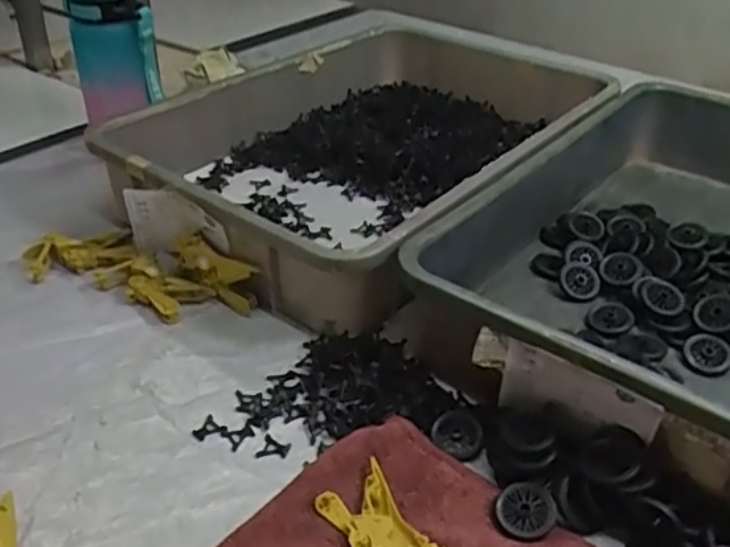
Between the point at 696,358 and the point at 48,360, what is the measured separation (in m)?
0.538

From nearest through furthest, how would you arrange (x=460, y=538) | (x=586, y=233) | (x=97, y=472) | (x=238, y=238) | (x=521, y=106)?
(x=460, y=538) → (x=97, y=472) → (x=238, y=238) → (x=586, y=233) → (x=521, y=106)

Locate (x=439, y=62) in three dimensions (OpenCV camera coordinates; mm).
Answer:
(107, -303, 1053)

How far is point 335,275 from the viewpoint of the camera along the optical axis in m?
0.558

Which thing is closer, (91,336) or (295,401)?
(295,401)

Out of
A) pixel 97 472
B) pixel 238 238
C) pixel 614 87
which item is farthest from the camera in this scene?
pixel 614 87

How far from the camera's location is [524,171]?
68.6 cm

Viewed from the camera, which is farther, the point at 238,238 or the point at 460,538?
the point at 238,238

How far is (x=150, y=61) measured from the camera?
0.839 m

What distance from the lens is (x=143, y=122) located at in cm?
80.1

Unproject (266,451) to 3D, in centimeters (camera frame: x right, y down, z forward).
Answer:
(-7.0, 12.7, 52.4)

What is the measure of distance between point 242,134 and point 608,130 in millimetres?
438

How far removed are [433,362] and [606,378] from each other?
0.157 metres

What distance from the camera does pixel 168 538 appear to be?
0.466 metres

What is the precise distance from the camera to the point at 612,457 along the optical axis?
1.582ft

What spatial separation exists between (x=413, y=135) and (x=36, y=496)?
1.946 feet

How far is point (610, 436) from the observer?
489mm

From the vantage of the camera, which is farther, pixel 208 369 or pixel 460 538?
pixel 208 369

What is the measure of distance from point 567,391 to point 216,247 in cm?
34.0

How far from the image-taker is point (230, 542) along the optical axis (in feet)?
1.497

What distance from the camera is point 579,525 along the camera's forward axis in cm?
46.9

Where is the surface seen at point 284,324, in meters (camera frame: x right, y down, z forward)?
(-0.070, 0.044, 0.640)

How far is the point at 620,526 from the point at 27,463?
0.404 m
